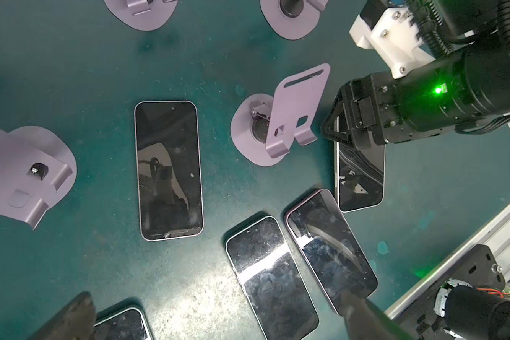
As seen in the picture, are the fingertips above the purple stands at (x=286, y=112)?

No.

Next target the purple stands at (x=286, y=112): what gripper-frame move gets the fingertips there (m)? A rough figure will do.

0.07 m right; 0.02 m up; 0.18 m forward.

